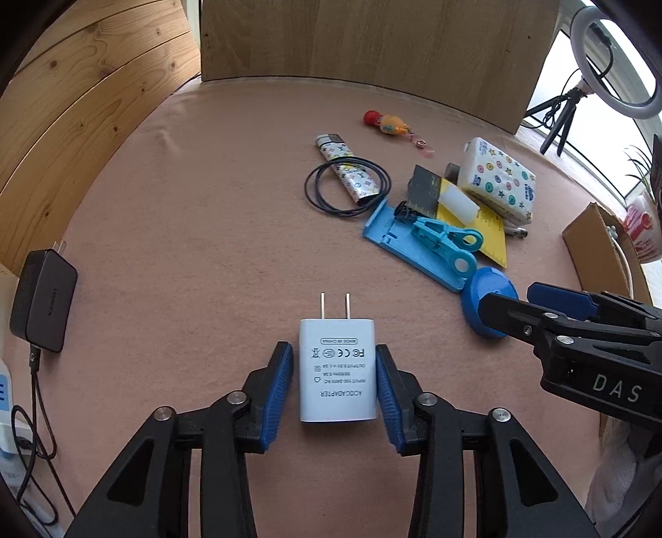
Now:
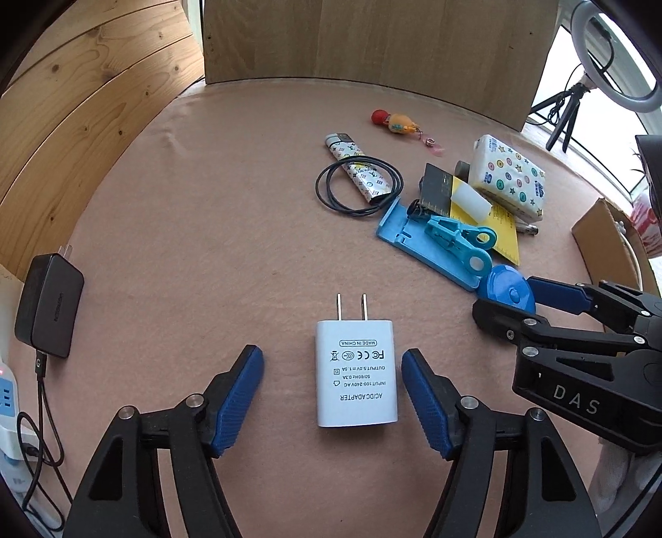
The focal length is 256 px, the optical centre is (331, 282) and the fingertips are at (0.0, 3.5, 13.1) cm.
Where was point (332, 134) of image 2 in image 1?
[323, 135]
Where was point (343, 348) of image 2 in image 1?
[324, 345]
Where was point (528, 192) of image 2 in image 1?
[517, 195]
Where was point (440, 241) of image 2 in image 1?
[426, 243]
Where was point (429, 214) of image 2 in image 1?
[415, 216]
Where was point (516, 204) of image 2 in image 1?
[506, 207]
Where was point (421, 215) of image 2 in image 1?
[408, 216]
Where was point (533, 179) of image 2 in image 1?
[523, 183]
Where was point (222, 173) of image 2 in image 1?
[213, 172]
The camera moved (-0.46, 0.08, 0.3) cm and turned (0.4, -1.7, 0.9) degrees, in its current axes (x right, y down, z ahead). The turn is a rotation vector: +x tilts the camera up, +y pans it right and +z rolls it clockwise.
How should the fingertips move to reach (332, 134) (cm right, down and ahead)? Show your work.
In image 1: (323, 135)
Lens distortion: too large to triangulate
Depth ≈ 19.2 cm
Right of the camera ≈ 0.1 cm
Down from the camera ≈ -12.6 cm
From the fingertips = (right, down, depth) − fingertips = (0.1, -12.6, 19.2) − (0.0, 3.5, 13.1) = (0.1, -16.1, 6.1) cm
Between the fingers? no
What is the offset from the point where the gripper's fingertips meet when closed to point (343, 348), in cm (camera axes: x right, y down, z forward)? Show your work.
In image 1: (324, 345)
Lens distortion: too large to triangulate
Depth ≈ 10.5 cm
Right of the camera = (x − centre x) × depth ÷ focal length = (343 − 331) × 10.5 ÷ 256 = 0.5 cm
Down from the camera = (y − centre y) × depth ÷ focal length = (348 − 282) × 10.5 ÷ 256 = 2.7 cm
From the fingertips = (right, down, depth) − fingertips = (0.5, 2.7, 10.5) − (0.0, 3.5, 13.1) = (0.5, -0.8, -2.6) cm
Between the fingers? maybe
